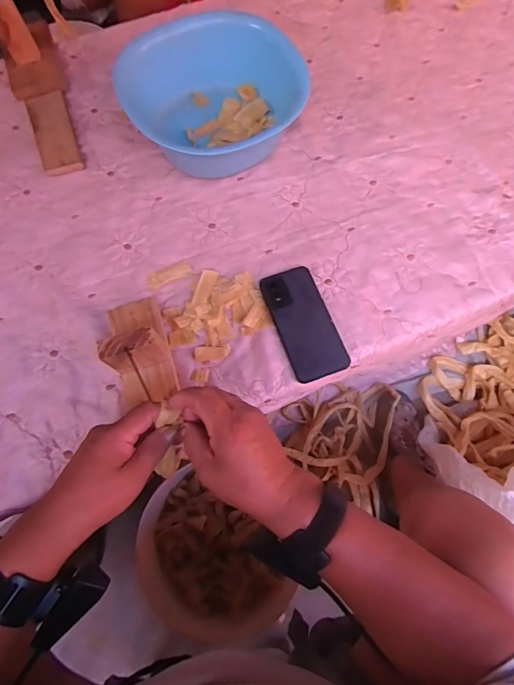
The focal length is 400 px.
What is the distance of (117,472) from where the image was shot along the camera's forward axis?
0.35 meters

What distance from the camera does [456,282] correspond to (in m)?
0.59

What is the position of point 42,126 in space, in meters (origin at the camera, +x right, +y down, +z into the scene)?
(-0.363, -0.366, 0.673)

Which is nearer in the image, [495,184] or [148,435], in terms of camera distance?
[148,435]

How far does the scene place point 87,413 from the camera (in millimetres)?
535

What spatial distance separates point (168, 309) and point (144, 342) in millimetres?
126

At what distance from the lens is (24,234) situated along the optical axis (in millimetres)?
634

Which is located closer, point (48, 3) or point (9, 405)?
point (9, 405)

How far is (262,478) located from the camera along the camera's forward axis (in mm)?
341

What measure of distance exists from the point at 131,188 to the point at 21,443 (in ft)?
1.38

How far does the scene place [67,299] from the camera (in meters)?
0.59

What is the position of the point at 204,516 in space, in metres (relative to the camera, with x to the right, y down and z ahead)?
(-0.088, 0.295, 0.673)

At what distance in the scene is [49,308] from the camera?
0.59 metres

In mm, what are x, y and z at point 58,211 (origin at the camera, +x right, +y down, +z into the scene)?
(-323, -213, 646)

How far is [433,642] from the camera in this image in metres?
0.30

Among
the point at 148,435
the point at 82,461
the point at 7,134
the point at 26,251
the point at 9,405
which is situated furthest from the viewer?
the point at 7,134

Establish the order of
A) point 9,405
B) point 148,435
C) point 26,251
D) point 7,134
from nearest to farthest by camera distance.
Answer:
point 148,435 < point 9,405 < point 26,251 < point 7,134

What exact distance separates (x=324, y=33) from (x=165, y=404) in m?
0.78

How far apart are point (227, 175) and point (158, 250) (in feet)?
0.56

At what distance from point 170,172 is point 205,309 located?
260 millimetres

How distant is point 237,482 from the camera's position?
335 millimetres

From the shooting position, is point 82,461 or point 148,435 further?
point 148,435

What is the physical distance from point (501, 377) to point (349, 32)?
787 mm
